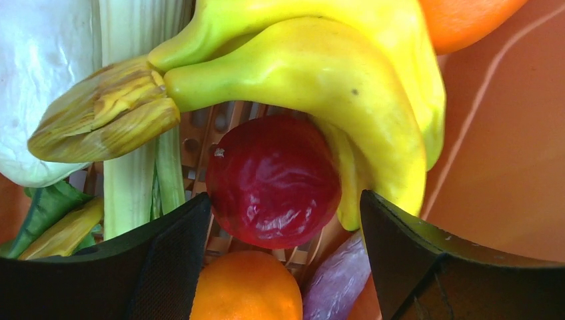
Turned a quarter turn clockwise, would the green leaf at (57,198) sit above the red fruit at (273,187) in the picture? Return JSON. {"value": "yes"}
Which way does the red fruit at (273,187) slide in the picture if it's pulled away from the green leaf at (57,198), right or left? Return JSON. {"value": "right"}
